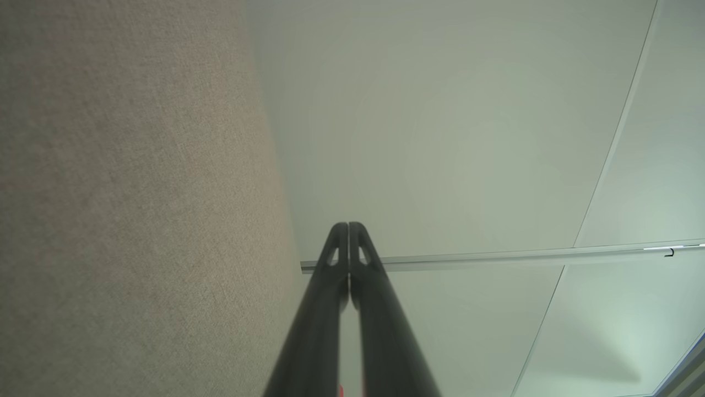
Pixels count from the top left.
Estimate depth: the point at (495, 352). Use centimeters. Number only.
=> 116.4
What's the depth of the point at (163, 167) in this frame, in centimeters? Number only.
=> 18.4
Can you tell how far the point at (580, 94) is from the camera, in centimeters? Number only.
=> 65.9
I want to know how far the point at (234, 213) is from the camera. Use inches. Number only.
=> 10.9
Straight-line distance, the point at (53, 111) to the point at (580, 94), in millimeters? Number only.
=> 935
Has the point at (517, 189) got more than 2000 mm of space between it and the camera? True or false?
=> False
